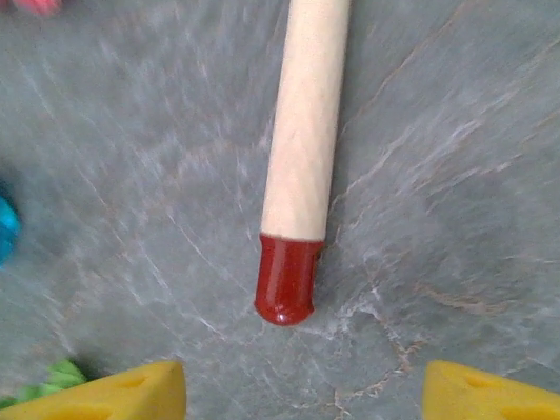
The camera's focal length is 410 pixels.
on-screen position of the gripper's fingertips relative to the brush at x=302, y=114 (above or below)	below
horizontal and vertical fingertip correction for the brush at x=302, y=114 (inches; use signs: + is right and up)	(+0.0, +1.8)
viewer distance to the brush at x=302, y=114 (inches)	5.3
